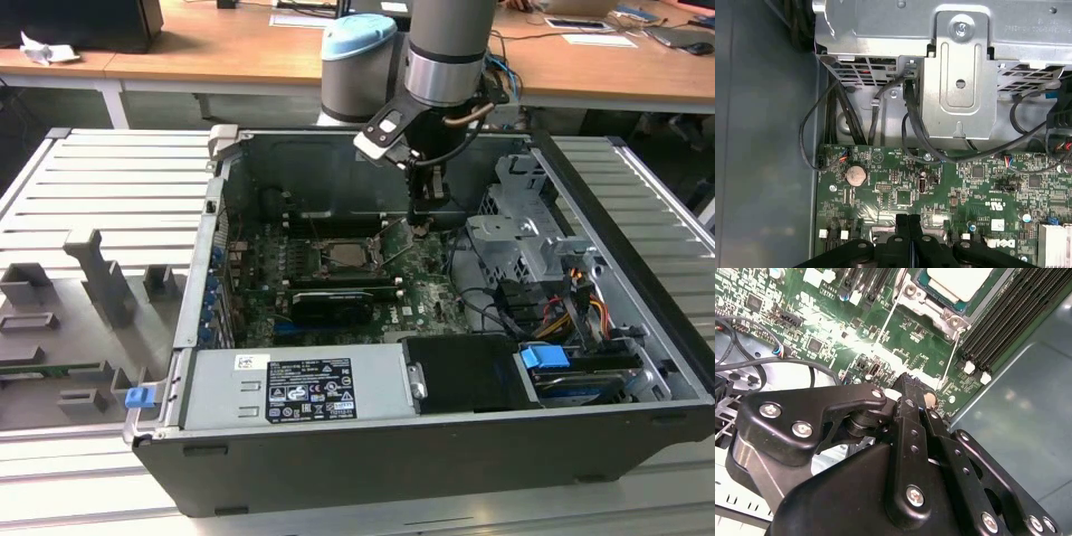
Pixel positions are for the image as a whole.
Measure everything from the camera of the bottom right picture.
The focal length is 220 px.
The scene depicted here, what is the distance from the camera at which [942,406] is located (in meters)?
0.241

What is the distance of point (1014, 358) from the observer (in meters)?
0.205

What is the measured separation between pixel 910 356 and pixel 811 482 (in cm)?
17.0

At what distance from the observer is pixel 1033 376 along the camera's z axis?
0.179 m

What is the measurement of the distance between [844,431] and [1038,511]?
3.50 inches

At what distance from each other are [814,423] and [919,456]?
3.8cm

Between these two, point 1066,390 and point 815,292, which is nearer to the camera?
point 1066,390

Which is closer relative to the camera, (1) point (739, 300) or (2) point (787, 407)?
(2) point (787, 407)

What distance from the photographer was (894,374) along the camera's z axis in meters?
0.221

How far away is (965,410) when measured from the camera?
23.7 cm

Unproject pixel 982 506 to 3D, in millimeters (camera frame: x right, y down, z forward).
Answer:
(29, 34, 71)

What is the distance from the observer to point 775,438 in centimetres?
6.3

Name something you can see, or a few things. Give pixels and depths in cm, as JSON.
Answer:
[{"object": "cpu", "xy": [961, 281], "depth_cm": 17.0}, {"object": "board", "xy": [827, 335], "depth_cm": 20.1}]

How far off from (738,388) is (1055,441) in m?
0.281

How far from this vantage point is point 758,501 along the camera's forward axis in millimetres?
200

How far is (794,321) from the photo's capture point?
19.4 centimetres

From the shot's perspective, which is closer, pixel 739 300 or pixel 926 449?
pixel 926 449

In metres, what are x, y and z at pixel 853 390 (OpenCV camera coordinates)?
(-0.019, -0.005, 0.107)
